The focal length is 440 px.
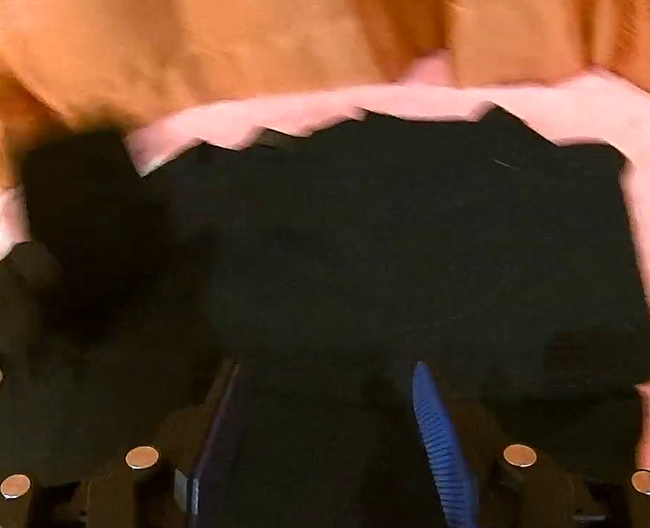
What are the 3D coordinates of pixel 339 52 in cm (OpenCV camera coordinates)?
(1.1, -15.6, 30.0)

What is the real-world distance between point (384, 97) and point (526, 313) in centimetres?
20.1

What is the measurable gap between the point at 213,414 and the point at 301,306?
12.6 cm

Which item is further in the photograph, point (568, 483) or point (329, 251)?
point (329, 251)

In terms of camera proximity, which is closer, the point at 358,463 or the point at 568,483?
the point at 568,483

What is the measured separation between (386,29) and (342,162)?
117mm

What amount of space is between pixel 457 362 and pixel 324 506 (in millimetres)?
79

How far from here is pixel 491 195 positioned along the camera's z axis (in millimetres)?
210

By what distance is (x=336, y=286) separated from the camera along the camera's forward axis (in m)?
0.217

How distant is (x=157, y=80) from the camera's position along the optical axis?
13.25 inches

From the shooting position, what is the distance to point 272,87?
33.6cm

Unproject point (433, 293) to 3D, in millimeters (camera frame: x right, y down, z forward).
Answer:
(49, 13, 194)

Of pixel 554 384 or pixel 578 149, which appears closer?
pixel 554 384

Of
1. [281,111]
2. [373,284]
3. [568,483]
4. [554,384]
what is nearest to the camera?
[568,483]

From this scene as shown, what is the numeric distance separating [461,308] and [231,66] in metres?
0.263

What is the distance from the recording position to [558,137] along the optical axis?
0.244 meters

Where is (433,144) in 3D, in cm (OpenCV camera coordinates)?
(6.3, -6.9, 24.3)

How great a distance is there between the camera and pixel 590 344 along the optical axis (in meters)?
0.158

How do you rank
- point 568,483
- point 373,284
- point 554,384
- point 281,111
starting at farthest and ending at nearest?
point 281,111, point 373,284, point 554,384, point 568,483

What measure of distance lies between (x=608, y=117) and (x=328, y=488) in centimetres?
27.5

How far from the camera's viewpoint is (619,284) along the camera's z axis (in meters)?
0.168

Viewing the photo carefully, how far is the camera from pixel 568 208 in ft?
0.635

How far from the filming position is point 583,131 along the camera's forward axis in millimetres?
240
